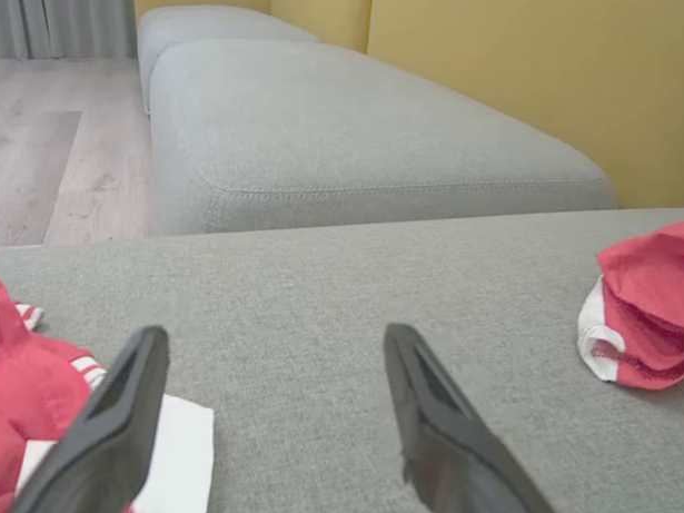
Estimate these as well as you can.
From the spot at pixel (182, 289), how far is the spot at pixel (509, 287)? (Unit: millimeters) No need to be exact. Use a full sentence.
distance from the spot at pixel (182, 289) to the spot at pixel (509, 287) is roughly 189 millimeters
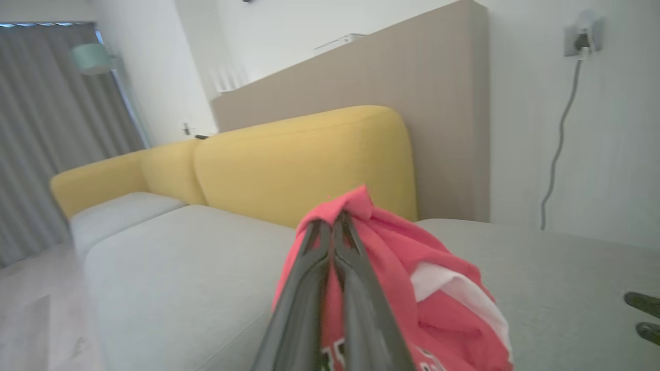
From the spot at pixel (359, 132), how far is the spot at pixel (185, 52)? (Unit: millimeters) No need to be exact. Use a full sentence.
distance from the spot at pixel (359, 132) to the spot at pixel (185, 52) is roughly 1508 millimeters
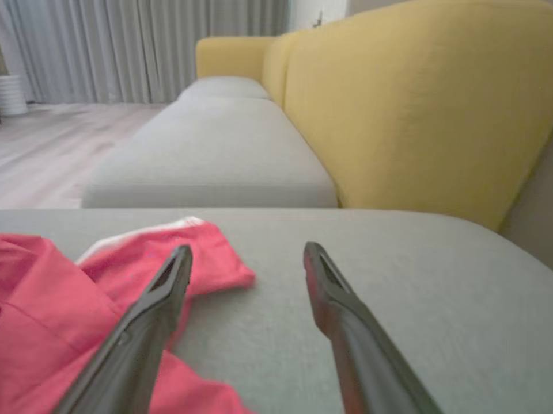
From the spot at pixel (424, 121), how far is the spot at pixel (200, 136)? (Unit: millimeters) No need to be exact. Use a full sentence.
distance from the spot at pixel (424, 121) to the spot at pixel (200, 136) is roughly 514 millimeters
